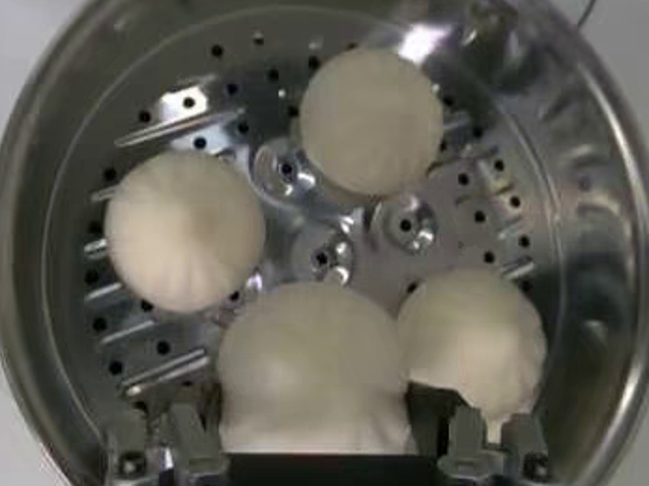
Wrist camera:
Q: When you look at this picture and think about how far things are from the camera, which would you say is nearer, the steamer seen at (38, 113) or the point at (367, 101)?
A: steamer seen at (38, 113)
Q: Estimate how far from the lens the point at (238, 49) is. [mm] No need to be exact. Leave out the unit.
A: 337
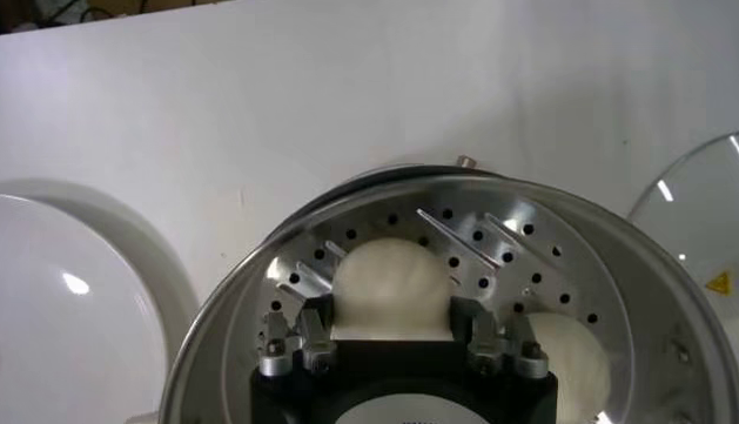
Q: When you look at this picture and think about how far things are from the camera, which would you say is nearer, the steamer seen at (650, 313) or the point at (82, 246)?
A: steamer seen at (650, 313)
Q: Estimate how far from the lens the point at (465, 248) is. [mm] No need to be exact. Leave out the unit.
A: 252
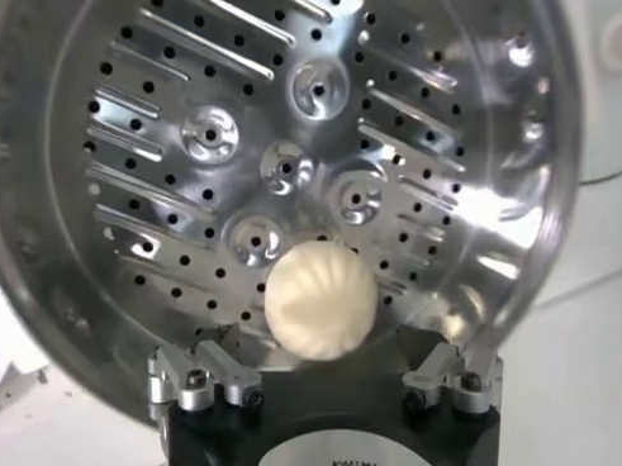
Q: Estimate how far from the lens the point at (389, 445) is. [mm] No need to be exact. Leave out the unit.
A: 126
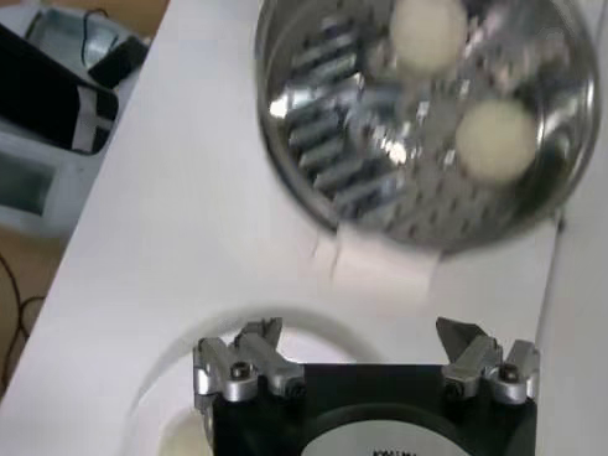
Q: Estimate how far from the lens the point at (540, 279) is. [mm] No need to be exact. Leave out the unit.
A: 518
